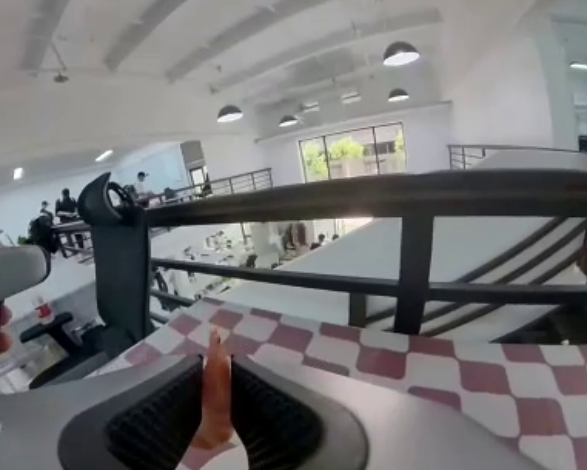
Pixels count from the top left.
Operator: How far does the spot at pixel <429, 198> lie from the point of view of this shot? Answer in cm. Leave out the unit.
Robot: 40.2
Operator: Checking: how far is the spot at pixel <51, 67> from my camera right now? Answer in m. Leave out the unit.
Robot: 1.789
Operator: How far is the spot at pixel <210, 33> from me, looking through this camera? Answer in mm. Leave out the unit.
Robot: 3134
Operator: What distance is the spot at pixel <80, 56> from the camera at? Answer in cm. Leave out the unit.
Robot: 208.2
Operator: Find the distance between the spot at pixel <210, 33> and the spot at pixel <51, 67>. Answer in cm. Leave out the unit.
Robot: 268.6
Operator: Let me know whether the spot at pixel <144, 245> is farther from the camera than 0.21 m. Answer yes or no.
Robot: yes
